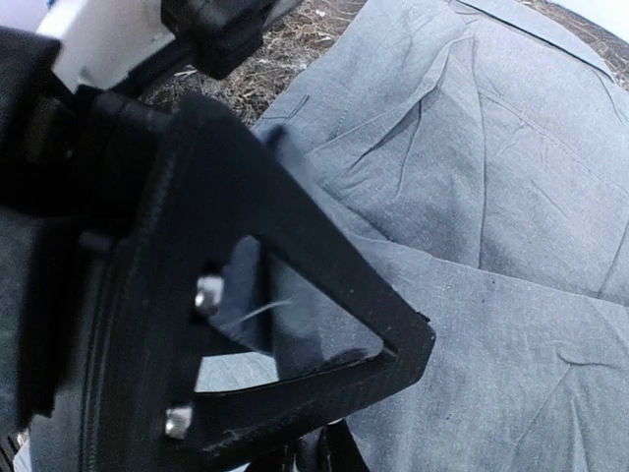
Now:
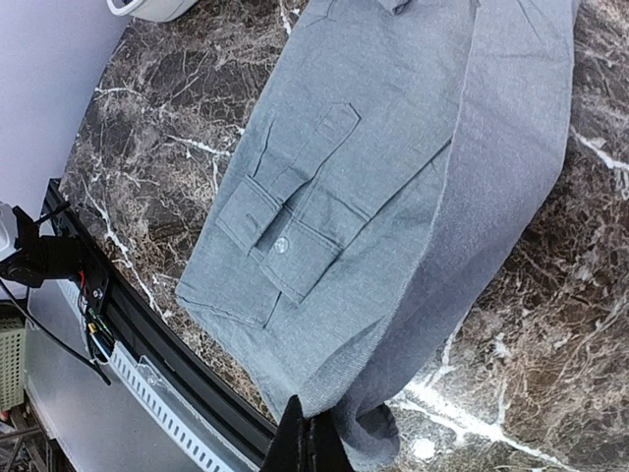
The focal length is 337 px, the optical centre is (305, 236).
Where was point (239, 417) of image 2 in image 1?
out of view
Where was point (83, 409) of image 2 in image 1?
out of view
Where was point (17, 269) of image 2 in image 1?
moved
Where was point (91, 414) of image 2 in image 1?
out of view
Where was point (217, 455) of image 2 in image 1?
out of view
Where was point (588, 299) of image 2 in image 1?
out of view
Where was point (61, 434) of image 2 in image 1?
out of view
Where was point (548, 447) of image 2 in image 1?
out of view
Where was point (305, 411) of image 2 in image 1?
on the gripper
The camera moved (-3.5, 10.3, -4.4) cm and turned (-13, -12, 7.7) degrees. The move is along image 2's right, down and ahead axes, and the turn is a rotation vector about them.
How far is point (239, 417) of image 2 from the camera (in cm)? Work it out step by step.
Match in image 1: out of view, so can't triangulate
Depth by eye ≈ 29.0 cm
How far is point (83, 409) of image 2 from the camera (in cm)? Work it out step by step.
Match in image 1: out of view, so can't triangulate
Depth by eye ≈ 42.5 cm
